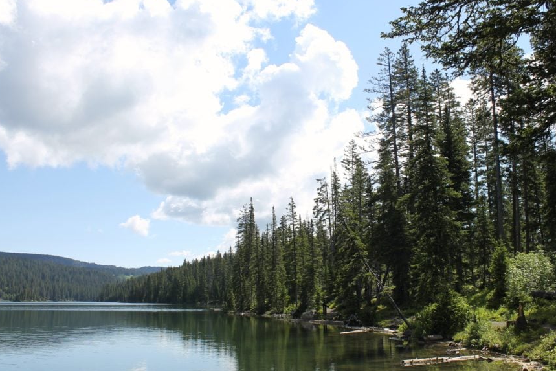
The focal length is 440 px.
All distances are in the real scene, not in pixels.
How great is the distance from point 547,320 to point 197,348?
24642 millimetres

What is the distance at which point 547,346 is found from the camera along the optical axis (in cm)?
1848

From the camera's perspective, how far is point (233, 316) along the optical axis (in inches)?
3059

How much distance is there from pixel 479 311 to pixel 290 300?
47.2 m

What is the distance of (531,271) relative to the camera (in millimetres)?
25793

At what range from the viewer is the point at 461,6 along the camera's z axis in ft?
41.2

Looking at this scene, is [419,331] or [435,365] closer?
[435,365]

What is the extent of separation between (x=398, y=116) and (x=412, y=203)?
10156mm

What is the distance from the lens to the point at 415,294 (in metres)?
36.4

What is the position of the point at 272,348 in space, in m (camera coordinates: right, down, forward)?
(-0.41, 11.82, 31.74)

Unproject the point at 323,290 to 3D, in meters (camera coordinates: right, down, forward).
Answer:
(6.17, 14.01, 58.49)

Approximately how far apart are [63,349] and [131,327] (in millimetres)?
21907

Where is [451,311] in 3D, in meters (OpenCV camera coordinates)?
(11.60, 8.39, 28.97)

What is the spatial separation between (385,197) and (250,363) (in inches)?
979

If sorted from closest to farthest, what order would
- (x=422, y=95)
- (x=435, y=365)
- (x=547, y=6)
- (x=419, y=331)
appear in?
(x=547, y=6), (x=435, y=365), (x=419, y=331), (x=422, y=95)

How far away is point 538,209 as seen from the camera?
4456cm

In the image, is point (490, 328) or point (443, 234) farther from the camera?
point (443, 234)

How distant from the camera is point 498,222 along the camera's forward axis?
3430 cm

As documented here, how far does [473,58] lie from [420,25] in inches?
71.9

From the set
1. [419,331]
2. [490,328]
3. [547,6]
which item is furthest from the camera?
[419,331]

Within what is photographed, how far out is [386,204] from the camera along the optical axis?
149 feet

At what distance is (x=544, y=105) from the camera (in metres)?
13.2

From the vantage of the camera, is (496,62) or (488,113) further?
(488,113)
